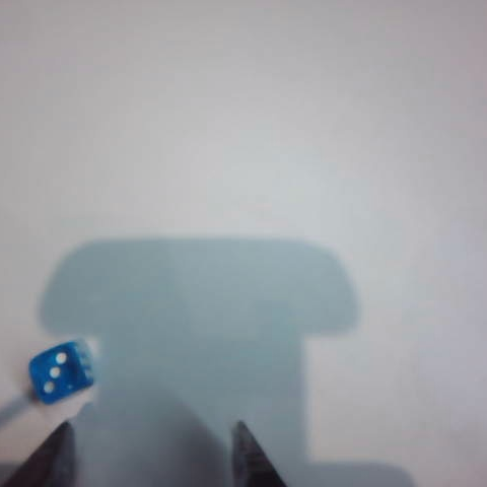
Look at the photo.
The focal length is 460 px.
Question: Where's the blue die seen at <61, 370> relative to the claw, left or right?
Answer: left

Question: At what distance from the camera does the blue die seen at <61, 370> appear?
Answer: ~0.110 m

